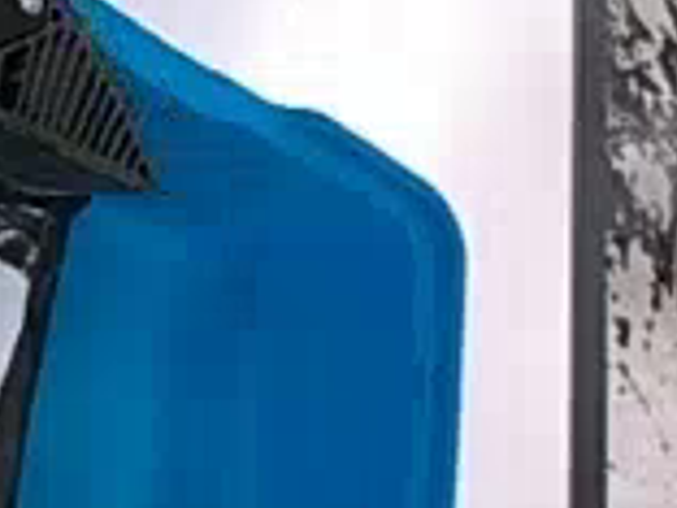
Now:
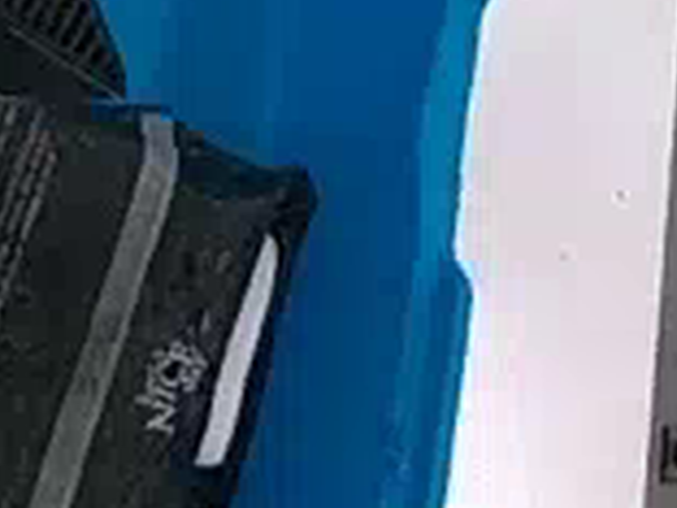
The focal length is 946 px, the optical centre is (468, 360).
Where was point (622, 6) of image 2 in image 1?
[521, 437]
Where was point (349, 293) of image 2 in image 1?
out of view
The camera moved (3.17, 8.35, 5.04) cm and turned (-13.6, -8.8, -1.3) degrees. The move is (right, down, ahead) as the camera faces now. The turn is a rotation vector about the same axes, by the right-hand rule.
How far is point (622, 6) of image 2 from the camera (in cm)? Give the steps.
In image 1: (521, 437)
Lens distortion: small
Without the rotation = (521, 437) rotated by (13.6, 8.8, 1.3) degrees = (672, 213)
Parallax in y = 213 - 6 = 207 px
Pixels from centre = 213 - 360 = -147 px
Depth = (focal length × move down - pixels from centre × move ahead) / parallax = (946 × 8.35 - (-147) × 5.04) / 207 = (7899.1 - (-740.88)) / 207 = 8639.98 / 207 = 41.7 cm
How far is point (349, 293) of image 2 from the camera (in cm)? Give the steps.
In image 1: out of view, so can't triangulate
Depth ≈ 25.6 cm
